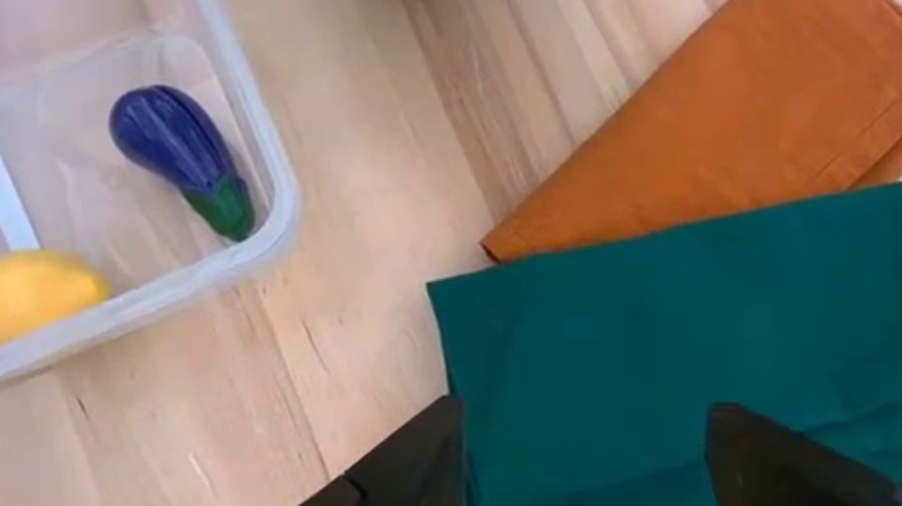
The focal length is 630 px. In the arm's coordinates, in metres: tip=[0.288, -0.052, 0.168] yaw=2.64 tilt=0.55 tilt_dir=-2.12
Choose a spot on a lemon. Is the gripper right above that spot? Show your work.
Lemon: at (29, 287)
Going straight down, the gripper lands at: (537, 438)
Error right in the picture ≈ -0.193 m
Error up in the picture ≈ 0.055 m
Picture right, in the arm's axes = (cos(yaw), sin(yaw)) = (cos(2.64), sin(2.64)) = (-0.877, 0.481)
Picture up, in the arm's axes = (-sin(yaw), cos(yaw)) = (-0.481, -0.877)
Move = error right · picture right + error up · picture up = -0.193 · (-0.877, 0.481) + 0.055 · (-0.481, -0.877) = (0.143, -0.141) m
Goal = tip + move = (0.288, -0.052) + (0.143, -0.141) = (0.431, -0.193) m
Length of the move = √(0.143² + (-0.141)²) = 0.201 m
Lined up (within 0.02 m)? 0.201 ≥ 0.02, so no
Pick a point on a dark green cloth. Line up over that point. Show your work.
Dark green cloth: at (793, 308)
Going straight down, the gripper lands at: (537, 438)
Error right in the picture ≈ 0.115 m
Error up in the picture ≈ 0.057 m
Picture right, in the arm's axes = (cos(yaw), sin(yaw)) = (cos(2.64), sin(2.64)) = (-0.877, 0.481)
Picture up, in the arm's axes = (-sin(yaw), cos(yaw)) = (-0.481, -0.877)
Move = error right · picture right + error up · picture up = 0.115 · (-0.877, 0.481) + 0.057 · (-0.481, -0.877) = (-0.128, 0.005) m
Goal = tip + move = (0.288, -0.052) + (-0.128, 0.005) = (0.160, -0.047) m
Length of the move = √((-0.128)² + 0.005²) = 0.128 m
Lined up before moving (within 0.02 m)? 0.128 ≥ 0.02, so no
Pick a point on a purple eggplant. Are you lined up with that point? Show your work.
Purple eggplant: at (166, 133)
Going straight down, the gripper lands at: (537, 438)
Error right in the picture ≈ -0.152 m
Error up in the picture ≈ 0.121 m
Picture right, in the arm's axes = (cos(yaw), sin(yaw)) = (cos(2.64), sin(2.64)) = (-0.877, 0.481)
Picture up, in the arm's axes = (-sin(yaw), cos(yaw)) = (-0.481, -0.877)
Move = error right · picture right + error up · picture up = -0.152 · (-0.877, 0.481) + 0.121 · (-0.481, -0.877) = (0.075, -0.179) m
Goal = tip + move = (0.288, -0.052) + (0.075, -0.179) = (0.363, -0.231) m
Length of the move = √(0.075² + (-0.179)²) = 0.194 m
Lined up (within 0.02 m)? 0.194 ≥ 0.02, so no
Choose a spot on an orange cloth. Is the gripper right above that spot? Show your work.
Orange cloth: at (793, 106)
Going straight down, the gripper lands at: (537, 438)
Error right in the picture ≈ 0.125 m
Error up in the picture ≈ 0.157 m
Picture right, in the arm's axes = (cos(yaw), sin(yaw)) = (cos(2.64), sin(2.64)) = (-0.877, 0.481)
Picture up, in the arm's axes = (-sin(yaw), cos(yaw)) = (-0.481, -0.877)
Move = error right · picture right + error up · picture up = 0.125 · (-0.877, 0.481) + 0.157 · (-0.481, -0.877) = (-0.185, -0.078) m
Goal = tip + move = (0.288, -0.052) + (-0.185, -0.078) = (0.103, -0.130) m
Length of the move = √((-0.185)² + (-0.078)²) = 0.201 m
Lined up (within 0.02 m)? 0.201 ≥ 0.02, so no
